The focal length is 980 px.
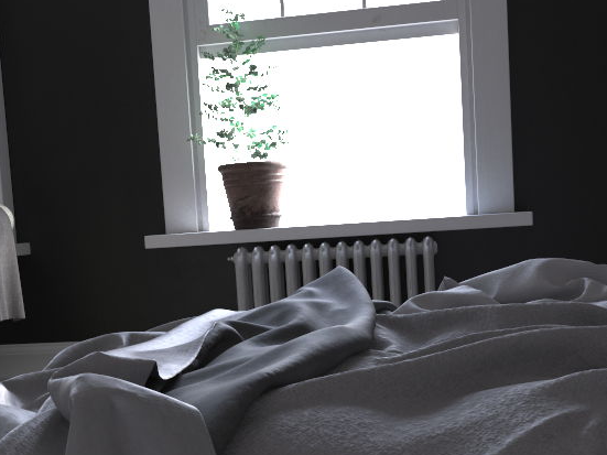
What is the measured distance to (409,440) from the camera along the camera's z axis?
1318 millimetres

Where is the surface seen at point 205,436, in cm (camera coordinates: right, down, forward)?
(-13, 27, 126)

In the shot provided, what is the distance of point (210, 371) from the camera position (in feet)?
5.60

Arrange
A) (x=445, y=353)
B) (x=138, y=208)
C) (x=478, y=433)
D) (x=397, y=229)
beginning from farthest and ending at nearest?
(x=138, y=208) > (x=397, y=229) > (x=445, y=353) > (x=478, y=433)

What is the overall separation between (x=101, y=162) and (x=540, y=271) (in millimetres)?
3535

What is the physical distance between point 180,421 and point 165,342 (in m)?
0.96

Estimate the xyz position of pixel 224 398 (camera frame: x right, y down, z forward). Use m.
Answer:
(-0.11, 0.24, 1.36)

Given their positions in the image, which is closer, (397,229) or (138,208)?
(397,229)

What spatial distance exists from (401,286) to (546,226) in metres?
0.81

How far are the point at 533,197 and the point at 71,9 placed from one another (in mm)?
2720

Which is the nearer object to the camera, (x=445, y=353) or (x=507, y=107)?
(x=445, y=353)

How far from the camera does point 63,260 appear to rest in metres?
5.55

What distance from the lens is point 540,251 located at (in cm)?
518

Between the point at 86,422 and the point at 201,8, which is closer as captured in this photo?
the point at 86,422

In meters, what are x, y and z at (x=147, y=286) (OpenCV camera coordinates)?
(-0.88, 0.34, 5.48)

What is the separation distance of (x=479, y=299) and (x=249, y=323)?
61cm

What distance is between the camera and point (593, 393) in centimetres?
140

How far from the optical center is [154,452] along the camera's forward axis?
1200 millimetres

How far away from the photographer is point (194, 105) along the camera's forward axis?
209 inches

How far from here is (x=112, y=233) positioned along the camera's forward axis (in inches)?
217

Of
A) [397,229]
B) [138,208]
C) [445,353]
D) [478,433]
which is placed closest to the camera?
[478,433]

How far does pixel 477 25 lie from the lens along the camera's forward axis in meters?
5.06

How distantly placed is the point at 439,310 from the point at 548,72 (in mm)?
3234
